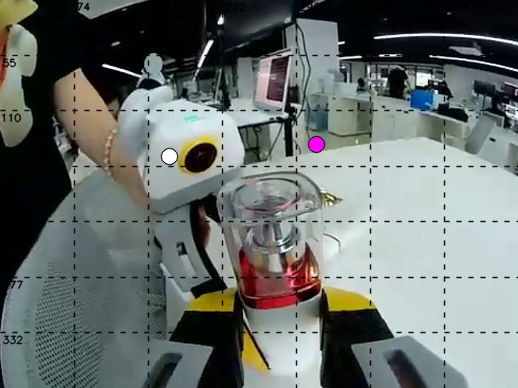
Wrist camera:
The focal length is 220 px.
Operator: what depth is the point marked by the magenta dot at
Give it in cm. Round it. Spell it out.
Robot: Three hundred thirty-three centimetres
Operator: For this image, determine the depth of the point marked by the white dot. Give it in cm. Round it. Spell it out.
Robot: Twelve centimetres
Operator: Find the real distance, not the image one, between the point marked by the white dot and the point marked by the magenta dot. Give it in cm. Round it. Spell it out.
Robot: Three hundred forty-two centimetres
